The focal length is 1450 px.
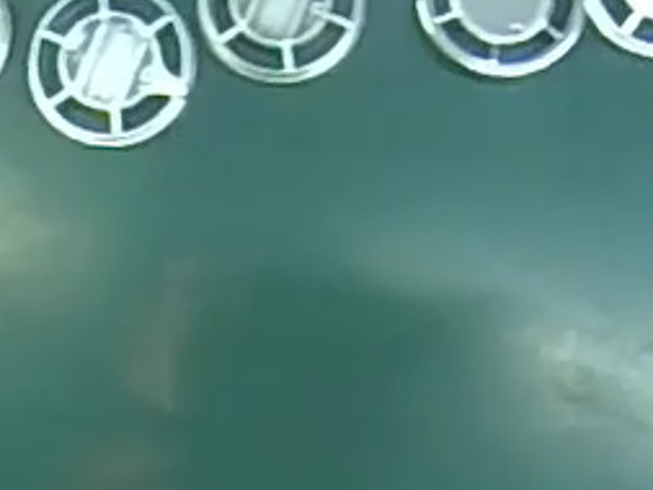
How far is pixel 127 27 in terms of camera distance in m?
0.346

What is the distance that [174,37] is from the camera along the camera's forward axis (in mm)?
346

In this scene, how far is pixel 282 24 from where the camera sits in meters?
0.346

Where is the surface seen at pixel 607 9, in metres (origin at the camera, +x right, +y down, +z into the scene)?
(0.066, -0.055, 0.344)

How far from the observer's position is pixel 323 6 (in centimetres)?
34.7

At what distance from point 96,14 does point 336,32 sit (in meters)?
0.058

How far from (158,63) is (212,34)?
15 mm

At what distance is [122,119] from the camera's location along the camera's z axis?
1.127 feet

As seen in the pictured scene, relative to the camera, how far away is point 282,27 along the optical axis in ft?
1.134

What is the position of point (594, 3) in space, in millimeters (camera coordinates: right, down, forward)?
(63, -56, 344)

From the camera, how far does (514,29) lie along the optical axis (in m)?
0.346

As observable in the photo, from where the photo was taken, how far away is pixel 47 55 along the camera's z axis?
0.346 m

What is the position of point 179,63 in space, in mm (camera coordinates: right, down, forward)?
(-35, -43, 345)

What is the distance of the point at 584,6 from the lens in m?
0.344
